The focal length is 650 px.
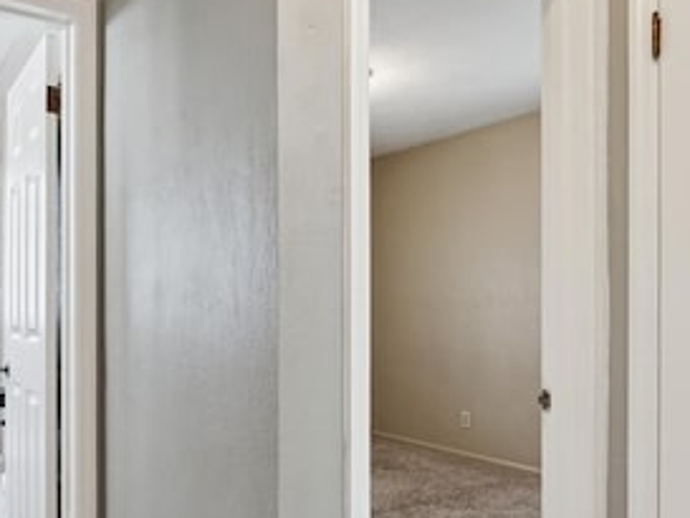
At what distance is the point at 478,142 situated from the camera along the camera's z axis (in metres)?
5.48

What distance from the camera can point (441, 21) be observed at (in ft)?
11.2

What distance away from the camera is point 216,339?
1.44 metres

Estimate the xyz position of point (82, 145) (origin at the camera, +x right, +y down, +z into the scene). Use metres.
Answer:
(-0.85, -0.36, 2.01)

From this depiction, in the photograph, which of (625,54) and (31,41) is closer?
(625,54)

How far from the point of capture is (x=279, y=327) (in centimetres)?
125

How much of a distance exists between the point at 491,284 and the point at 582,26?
3517 mm

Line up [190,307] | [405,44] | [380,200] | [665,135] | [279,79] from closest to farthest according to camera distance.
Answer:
[279,79], [190,307], [665,135], [405,44], [380,200]

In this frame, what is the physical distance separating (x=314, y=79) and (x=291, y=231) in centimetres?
31

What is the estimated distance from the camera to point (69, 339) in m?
1.99

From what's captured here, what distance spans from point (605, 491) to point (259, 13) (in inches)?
59.7

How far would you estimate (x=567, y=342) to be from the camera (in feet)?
6.27

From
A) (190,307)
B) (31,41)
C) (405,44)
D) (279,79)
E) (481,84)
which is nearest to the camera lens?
(279,79)

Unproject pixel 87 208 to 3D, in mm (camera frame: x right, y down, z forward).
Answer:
(-840, -159, 2012)

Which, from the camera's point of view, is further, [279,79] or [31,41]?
[31,41]

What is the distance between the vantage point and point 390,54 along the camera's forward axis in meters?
3.83

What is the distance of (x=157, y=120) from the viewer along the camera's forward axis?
173 cm

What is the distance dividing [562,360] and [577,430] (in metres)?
0.19

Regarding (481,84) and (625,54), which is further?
(481,84)

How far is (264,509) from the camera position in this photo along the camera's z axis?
1.26 metres

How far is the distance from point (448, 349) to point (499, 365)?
0.52 m

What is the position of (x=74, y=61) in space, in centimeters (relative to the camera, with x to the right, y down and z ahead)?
(-88, -63, 204)

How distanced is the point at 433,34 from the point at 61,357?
8.27 ft
